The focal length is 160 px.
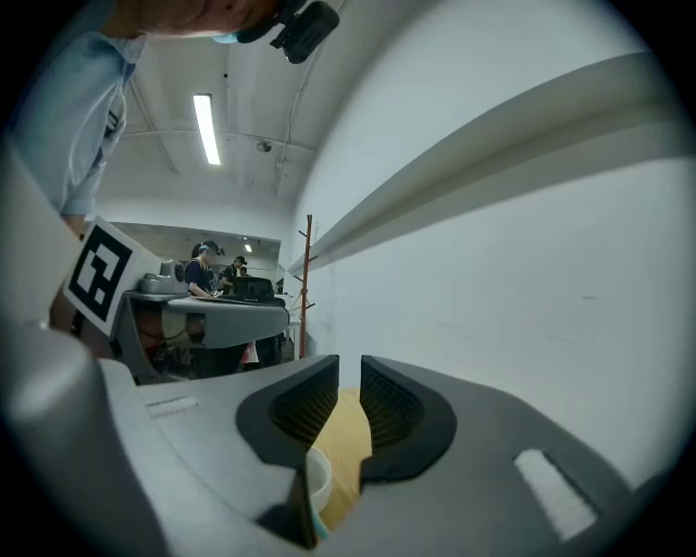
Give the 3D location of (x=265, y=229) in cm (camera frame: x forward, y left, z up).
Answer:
(306.8, 170.1, 94.2)

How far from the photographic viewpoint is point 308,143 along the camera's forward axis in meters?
1.846

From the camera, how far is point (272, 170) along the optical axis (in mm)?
2570

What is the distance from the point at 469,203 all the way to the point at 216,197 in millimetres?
4039

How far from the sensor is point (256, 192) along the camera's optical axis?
3027 millimetres

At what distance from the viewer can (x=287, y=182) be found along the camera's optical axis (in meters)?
2.710

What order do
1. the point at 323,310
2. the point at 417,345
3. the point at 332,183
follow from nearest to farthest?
the point at 417,345
the point at 332,183
the point at 323,310

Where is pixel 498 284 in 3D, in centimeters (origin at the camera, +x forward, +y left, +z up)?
(33.1, -37.6, -2.3)

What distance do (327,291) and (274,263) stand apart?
20.910ft

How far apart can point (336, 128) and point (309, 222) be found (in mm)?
966

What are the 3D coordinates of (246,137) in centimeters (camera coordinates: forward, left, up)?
(160.8, 139.3, 185.8)

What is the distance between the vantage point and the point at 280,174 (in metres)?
2.433

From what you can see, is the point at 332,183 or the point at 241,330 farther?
the point at 332,183

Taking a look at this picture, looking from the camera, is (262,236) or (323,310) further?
(262,236)

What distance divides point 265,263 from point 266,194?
13.813 ft

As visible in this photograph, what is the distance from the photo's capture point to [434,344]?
1.581ft

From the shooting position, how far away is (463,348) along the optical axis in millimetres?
392

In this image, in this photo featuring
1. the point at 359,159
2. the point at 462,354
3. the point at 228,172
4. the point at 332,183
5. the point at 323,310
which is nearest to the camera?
the point at 462,354

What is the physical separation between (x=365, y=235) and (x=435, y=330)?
61.7cm

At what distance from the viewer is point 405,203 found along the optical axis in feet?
2.128

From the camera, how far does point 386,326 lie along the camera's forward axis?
701mm

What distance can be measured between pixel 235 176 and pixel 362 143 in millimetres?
3542
